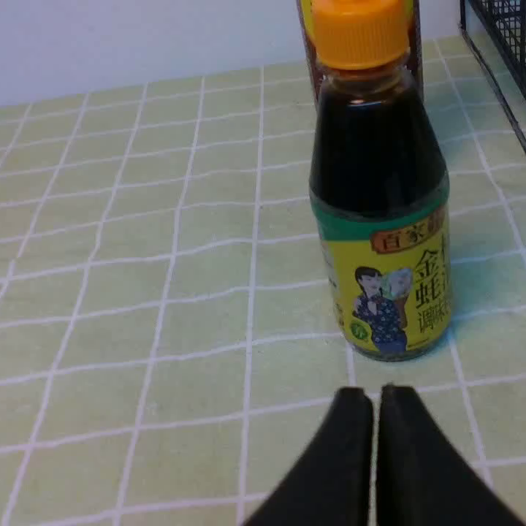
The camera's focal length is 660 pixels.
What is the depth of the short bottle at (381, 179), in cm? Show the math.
Actual span: about 5.3 cm
Edge pixels: (309, 182), (448, 177)
Apparent span = sqrt((448 - 309)^2 + (182 - 177)^2) = 139 px
Depth = focal length * actual span / apparent span = 660 * 5.3 / 139 = 25.2 cm
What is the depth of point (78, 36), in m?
0.521
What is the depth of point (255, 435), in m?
0.282
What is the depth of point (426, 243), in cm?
25.6
